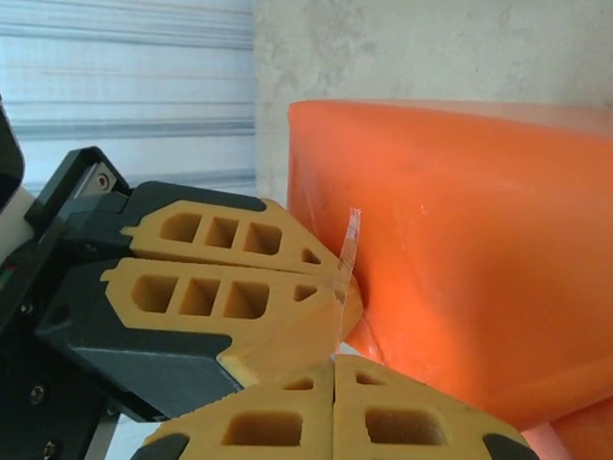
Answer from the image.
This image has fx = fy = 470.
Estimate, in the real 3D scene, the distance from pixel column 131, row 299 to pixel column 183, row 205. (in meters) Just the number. 0.033
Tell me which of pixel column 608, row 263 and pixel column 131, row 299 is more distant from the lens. pixel column 131, row 299
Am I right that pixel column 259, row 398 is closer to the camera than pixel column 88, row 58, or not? Yes.
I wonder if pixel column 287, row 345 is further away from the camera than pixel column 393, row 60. No.
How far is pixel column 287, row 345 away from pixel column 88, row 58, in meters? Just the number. 0.563
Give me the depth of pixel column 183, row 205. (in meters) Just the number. 0.141
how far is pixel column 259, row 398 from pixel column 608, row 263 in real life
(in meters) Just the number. 0.058
